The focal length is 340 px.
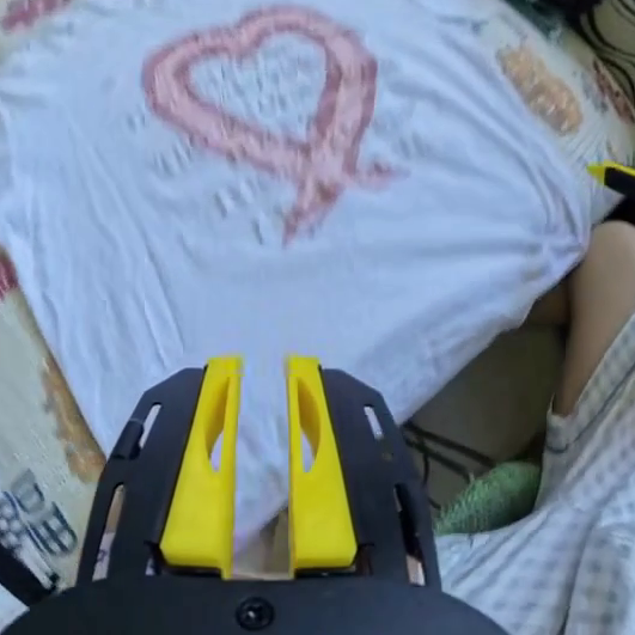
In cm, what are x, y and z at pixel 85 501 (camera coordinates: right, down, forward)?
(-22.1, 17.7, 24.2)

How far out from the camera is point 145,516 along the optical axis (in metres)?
0.058

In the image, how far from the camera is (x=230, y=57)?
12.53 inches

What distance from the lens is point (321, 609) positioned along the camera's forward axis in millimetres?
42

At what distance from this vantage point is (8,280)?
0.250 meters

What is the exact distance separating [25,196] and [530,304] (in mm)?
605

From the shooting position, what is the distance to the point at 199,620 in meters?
0.038

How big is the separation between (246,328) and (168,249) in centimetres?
10.6

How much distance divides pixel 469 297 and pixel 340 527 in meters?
0.337

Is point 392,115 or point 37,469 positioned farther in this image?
point 392,115

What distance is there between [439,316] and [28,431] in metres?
0.438

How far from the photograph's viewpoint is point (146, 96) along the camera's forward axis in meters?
0.295

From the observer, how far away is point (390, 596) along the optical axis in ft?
0.149

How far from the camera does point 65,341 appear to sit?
10.16 inches

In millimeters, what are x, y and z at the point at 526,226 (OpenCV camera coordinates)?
(266, -117, 381)

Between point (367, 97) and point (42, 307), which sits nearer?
point (42, 307)

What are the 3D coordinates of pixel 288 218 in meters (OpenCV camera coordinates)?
(-0.025, -0.094, 0.313)

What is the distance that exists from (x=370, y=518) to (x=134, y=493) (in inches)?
2.12

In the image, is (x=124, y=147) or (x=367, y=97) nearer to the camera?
(x=124, y=147)

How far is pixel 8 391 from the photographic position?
9.46 inches

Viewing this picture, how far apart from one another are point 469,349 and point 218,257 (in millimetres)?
286
